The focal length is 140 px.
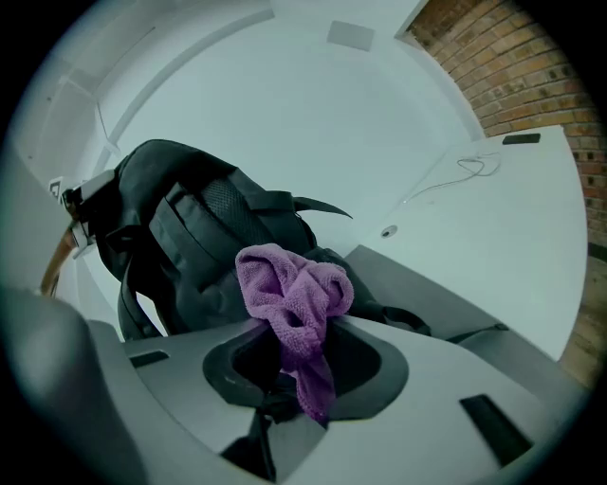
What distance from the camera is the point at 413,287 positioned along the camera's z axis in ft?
0.83

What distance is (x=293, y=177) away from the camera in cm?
50.1

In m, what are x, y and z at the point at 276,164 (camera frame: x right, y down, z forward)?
(-0.111, -0.296, 0.485)

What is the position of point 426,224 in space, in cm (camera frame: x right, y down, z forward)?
(35.0, -5.9, 34.5)

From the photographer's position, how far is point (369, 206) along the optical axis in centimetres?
54.2

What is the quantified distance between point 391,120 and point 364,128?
15.8 cm

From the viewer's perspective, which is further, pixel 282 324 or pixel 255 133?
pixel 255 133

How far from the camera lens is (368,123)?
0.47 meters

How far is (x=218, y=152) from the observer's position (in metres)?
0.45

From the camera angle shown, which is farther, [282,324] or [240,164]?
[240,164]

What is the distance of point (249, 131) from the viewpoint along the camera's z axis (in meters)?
0.45

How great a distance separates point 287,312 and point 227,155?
2.000ft

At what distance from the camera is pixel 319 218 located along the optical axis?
1.773ft

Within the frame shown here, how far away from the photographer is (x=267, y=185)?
498mm

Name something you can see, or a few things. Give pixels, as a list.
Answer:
- cloth (295, 284)
- backpack (191, 236)

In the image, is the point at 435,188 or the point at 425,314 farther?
the point at 435,188

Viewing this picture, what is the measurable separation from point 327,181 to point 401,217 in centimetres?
30.6

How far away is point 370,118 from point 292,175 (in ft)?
1.41
